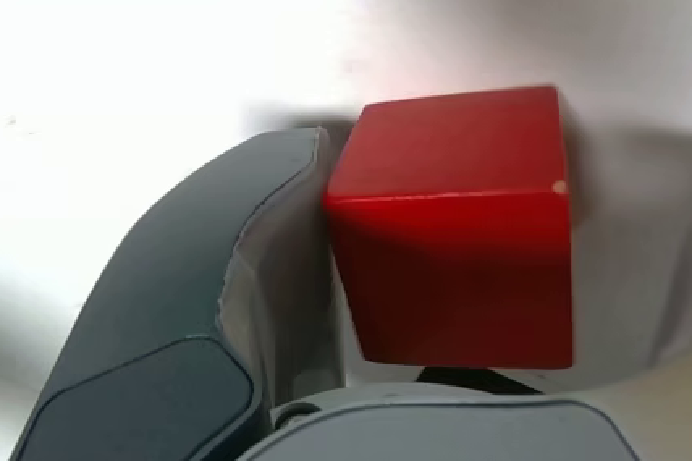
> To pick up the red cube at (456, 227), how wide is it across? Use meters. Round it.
0.04 m
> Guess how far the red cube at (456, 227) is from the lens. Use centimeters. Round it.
10 cm
